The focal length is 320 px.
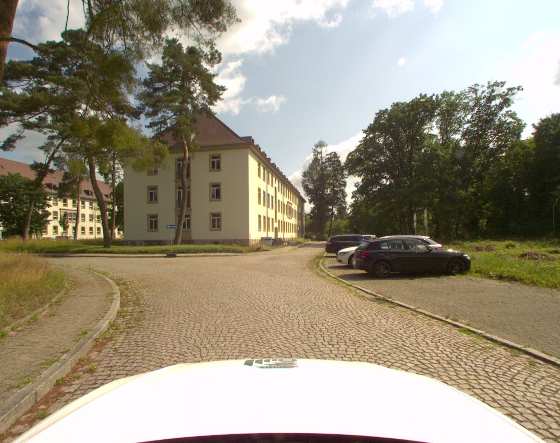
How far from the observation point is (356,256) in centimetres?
1278

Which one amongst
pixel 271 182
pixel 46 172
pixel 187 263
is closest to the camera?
pixel 187 263

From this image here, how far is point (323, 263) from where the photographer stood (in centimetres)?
1734

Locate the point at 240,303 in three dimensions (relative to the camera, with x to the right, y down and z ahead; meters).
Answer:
(-0.89, 1.81, 7.16)

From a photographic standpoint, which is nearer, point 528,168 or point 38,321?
point 38,321

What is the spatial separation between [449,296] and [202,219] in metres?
33.7

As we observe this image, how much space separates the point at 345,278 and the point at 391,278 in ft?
5.25

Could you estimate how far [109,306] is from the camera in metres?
6.81

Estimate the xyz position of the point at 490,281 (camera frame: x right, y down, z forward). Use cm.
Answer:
(656, 187, 1045)

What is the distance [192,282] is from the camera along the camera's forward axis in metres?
10.9

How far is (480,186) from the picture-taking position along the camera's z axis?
53.8m

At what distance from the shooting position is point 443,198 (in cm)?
4639

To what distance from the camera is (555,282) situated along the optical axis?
367 inches

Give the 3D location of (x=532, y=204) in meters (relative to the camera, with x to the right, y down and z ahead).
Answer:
(41.07, -2.65, 55.19)

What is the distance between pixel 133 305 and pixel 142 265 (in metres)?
10.3

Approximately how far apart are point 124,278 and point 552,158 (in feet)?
210

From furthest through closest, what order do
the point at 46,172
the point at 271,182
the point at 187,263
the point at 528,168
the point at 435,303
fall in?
the point at 528,168 → the point at 271,182 → the point at 46,172 → the point at 187,263 → the point at 435,303

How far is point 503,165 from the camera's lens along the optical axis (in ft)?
172

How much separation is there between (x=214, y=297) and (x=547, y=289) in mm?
8778

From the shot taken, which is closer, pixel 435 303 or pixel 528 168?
pixel 435 303

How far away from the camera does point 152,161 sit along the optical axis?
11.8m

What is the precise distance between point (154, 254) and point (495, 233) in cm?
5447

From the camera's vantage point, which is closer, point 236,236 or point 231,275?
point 231,275
